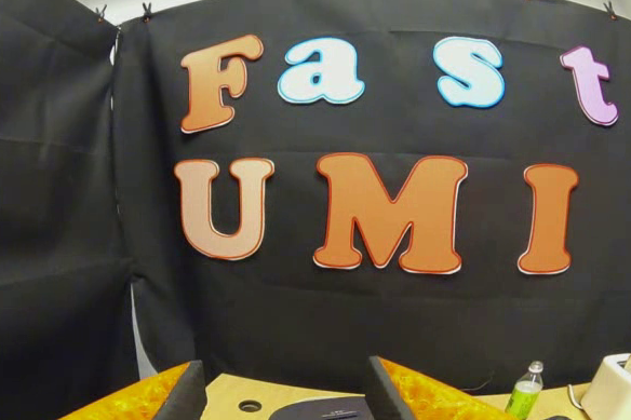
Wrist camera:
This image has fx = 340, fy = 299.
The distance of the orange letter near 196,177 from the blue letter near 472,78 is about 82.1 centimeters.
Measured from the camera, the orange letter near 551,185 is 65.2 centimeters away.
